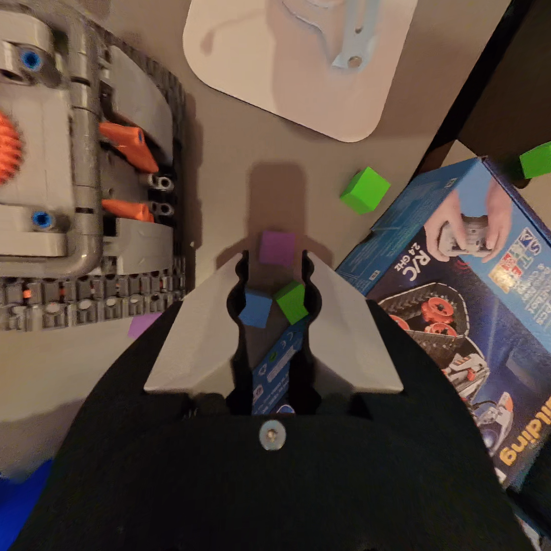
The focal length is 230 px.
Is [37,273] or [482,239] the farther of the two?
[482,239]

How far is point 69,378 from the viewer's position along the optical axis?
19.1 cm

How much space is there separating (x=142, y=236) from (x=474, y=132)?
0.987ft

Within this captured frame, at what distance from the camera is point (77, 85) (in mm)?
74

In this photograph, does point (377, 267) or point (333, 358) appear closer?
point (333, 358)

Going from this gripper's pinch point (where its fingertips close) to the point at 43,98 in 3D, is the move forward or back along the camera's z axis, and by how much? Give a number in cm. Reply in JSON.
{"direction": "back", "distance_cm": 7.5}

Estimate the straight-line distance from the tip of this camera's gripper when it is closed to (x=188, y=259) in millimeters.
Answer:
86

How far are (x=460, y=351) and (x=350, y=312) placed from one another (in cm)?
15.0

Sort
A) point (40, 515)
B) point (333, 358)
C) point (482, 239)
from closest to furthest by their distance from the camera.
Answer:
point (40, 515), point (333, 358), point (482, 239)

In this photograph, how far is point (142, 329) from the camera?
17.2 centimetres

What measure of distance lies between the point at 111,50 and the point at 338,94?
0.171 m

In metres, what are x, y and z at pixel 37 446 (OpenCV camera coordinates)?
(-0.199, 0.142, 0.193)

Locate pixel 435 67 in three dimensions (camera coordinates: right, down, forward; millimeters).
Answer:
(144, -188, 208)

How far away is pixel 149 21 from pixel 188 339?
240 millimetres

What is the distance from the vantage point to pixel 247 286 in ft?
0.675

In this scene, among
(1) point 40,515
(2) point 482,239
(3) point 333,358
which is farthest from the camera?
(2) point 482,239

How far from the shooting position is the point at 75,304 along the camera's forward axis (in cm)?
12.3

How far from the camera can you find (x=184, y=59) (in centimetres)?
17.8

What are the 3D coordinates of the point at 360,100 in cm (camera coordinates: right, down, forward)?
(7.3, -15.0, 19.9)

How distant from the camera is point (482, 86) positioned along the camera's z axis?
21.9cm

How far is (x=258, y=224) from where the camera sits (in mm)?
202

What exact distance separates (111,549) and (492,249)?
0.239 metres

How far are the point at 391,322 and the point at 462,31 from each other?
0.296 meters

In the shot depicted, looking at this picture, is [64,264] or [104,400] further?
[64,264]

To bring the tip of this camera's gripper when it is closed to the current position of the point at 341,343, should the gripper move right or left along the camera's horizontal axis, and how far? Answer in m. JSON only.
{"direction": "right", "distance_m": 0.021}

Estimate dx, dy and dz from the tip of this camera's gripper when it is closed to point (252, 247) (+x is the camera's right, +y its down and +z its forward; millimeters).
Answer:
(-20, -10, 51)

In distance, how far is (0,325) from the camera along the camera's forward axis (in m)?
0.111
